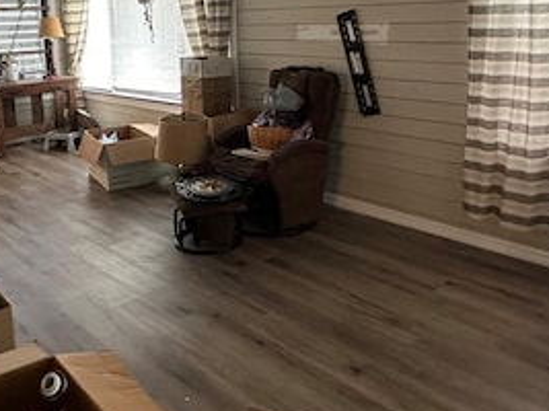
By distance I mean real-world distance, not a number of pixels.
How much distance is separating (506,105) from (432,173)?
679mm

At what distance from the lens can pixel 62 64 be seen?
6.32m

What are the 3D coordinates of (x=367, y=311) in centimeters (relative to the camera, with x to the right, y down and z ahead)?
(42, 48, 277)

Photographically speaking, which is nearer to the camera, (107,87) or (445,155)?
(445,155)

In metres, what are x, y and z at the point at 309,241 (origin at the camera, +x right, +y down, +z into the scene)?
(0.19, 0.19, 3.53)

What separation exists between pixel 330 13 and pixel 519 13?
50.8 inches

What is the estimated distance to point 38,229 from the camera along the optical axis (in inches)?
140

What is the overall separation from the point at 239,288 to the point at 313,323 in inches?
18.6

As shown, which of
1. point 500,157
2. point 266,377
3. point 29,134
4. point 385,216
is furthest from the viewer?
point 29,134

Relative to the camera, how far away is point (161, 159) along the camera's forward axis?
3914 millimetres

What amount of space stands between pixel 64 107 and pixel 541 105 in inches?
206

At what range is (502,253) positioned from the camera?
3.44 meters

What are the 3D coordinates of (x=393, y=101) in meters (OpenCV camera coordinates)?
(0.79, -0.75, 3.60)

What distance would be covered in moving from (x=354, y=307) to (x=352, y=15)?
2.01m

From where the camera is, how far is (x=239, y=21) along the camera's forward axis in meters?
4.30

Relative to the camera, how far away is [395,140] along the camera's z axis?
12.1 ft

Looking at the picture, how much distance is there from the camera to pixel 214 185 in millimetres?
3244

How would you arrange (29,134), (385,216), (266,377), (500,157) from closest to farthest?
1. (266,377)
2. (500,157)
3. (385,216)
4. (29,134)

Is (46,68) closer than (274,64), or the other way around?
(274,64)

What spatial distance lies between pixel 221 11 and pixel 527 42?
2.41 m

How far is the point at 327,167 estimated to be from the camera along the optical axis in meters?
3.95

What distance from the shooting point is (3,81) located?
5.57 m

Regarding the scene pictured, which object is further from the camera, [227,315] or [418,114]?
[418,114]
